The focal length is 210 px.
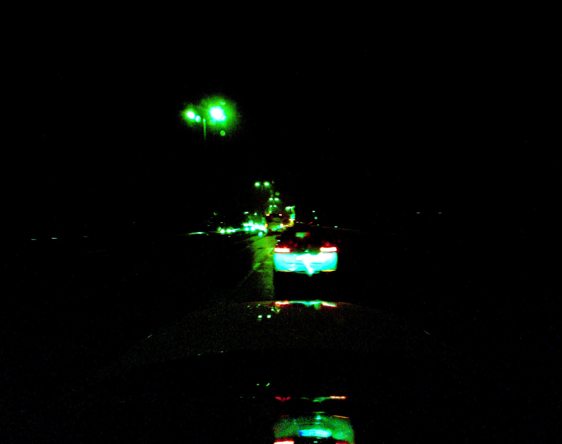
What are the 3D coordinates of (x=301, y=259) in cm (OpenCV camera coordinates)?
(41, 92, 510)

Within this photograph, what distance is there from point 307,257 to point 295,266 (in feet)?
1.20

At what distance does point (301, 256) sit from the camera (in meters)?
5.13

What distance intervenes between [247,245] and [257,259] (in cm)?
582

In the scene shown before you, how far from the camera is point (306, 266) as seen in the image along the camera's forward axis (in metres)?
5.07

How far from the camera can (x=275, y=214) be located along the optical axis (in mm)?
31620

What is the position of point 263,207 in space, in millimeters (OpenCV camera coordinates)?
(-4738, -2865, 45604)

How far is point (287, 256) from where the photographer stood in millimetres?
5182

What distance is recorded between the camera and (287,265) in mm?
5132

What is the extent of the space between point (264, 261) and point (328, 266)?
3992mm

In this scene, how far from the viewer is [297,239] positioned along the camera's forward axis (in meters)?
5.19

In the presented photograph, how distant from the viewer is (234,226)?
2725 inches

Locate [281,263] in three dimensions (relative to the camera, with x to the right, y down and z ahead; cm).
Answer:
(-9, 104, 516)

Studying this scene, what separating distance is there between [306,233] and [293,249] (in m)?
0.52

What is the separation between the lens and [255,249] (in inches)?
495

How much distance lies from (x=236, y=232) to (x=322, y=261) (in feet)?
62.1

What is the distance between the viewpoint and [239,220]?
69319mm
